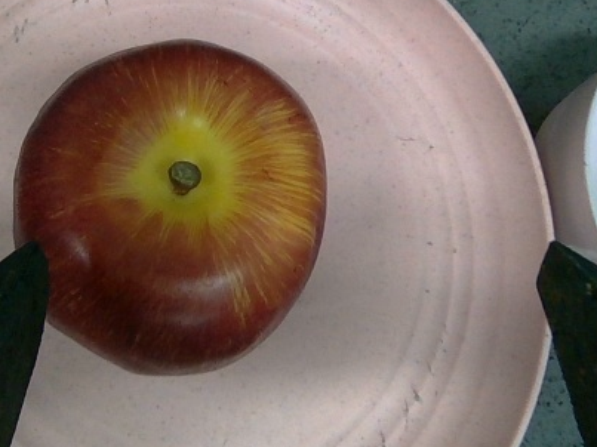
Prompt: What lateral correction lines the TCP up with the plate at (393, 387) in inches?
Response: Right by 1.7 inches.

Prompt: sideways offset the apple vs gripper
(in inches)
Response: Left by 0.9 inches.

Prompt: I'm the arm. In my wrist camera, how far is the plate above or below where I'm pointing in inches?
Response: Down by 3.7 inches.

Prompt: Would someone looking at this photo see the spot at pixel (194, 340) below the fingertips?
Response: Yes.

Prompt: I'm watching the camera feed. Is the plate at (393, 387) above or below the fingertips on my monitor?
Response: Below.

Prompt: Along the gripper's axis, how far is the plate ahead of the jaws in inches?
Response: 2.0 inches.

